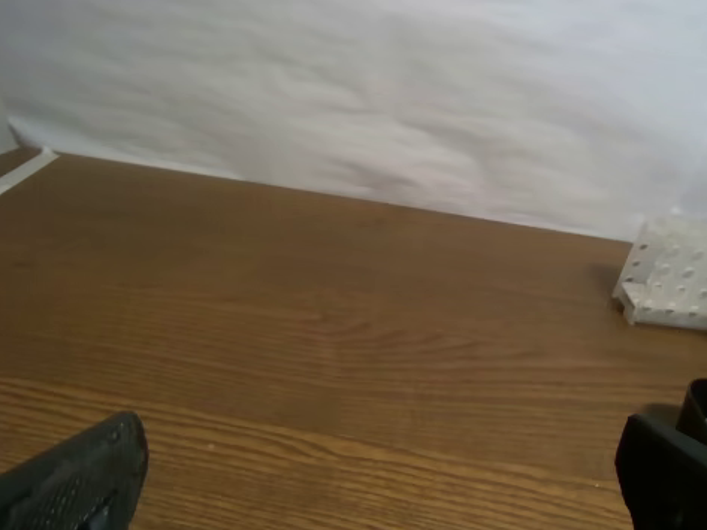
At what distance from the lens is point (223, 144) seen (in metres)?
0.640

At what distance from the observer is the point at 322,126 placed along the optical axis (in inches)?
23.75

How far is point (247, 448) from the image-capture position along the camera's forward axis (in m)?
0.296

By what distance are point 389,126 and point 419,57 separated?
85mm

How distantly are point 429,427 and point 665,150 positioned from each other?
1.490ft

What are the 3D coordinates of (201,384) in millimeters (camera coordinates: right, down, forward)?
(-104, 82, 338)

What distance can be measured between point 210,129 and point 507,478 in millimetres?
537

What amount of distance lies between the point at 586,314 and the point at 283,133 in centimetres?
41.2

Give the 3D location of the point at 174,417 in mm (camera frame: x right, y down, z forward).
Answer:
(-113, 97, 312)

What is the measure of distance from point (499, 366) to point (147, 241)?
0.362 m

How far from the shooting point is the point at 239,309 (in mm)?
413

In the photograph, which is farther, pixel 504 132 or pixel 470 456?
pixel 504 132

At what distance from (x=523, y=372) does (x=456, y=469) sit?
0.116 metres

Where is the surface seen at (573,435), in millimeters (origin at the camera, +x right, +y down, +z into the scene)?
(150, 116, 321)

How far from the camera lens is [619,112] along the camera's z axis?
533 mm

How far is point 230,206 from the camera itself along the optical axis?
0.585 meters

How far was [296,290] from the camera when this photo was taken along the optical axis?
17.49 inches

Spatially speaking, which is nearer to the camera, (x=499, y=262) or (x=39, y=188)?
(x=499, y=262)

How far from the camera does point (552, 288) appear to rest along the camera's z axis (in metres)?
0.484

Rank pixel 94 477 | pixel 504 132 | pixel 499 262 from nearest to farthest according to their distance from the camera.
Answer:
pixel 94 477, pixel 499 262, pixel 504 132

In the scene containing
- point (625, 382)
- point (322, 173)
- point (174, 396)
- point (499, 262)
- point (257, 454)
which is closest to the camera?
point (257, 454)

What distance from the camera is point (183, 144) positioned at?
651 millimetres

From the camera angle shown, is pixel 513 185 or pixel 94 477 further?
pixel 513 185
